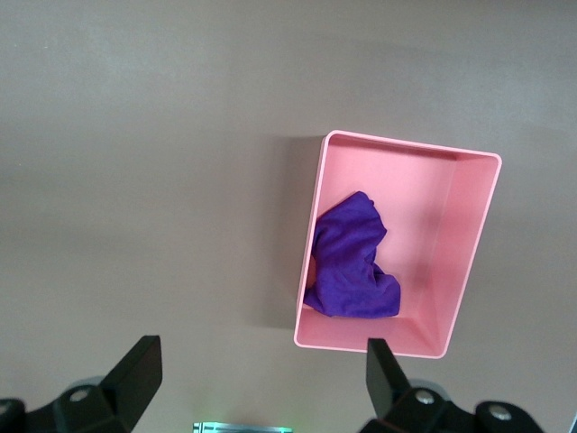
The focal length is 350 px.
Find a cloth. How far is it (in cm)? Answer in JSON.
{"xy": [352, 288], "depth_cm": 56.3}
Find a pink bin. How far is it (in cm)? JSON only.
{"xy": [431, 191], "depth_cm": 57.7}
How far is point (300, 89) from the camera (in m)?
0.53
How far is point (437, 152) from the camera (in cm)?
56.0
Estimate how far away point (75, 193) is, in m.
0.55
